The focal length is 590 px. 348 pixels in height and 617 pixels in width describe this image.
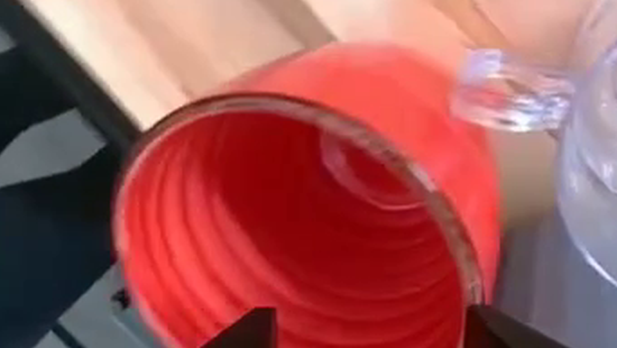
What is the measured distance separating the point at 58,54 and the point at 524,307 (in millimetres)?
209

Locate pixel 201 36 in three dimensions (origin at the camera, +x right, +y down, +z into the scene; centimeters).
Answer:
(-4.0, -5.0, 22.3)

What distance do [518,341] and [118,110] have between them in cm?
20.8

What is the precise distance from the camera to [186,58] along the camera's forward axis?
9.01 inches

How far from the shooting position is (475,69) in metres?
0.190

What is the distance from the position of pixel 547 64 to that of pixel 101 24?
167 millimetres

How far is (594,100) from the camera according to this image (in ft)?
0.597

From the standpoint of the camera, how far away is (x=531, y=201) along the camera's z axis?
0.202m

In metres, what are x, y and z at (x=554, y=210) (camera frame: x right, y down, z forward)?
(0.086, 0.013, 0.200)

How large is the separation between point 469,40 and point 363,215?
0.070m

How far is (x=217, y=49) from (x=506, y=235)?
0.126 meters

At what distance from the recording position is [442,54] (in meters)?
0.192

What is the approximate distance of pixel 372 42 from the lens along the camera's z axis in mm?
197

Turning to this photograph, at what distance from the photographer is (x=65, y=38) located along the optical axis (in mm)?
247

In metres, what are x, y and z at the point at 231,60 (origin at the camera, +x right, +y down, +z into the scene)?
(-0.028, -0.042, 0.222)

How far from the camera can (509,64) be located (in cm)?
18.6

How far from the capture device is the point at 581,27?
17.5 centimetres
